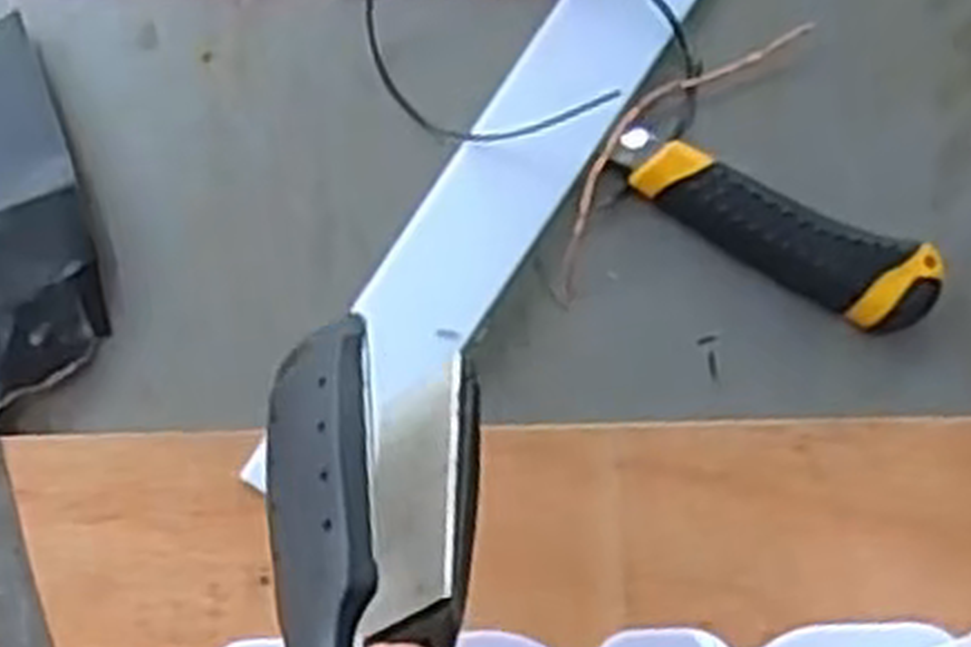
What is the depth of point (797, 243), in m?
0.594
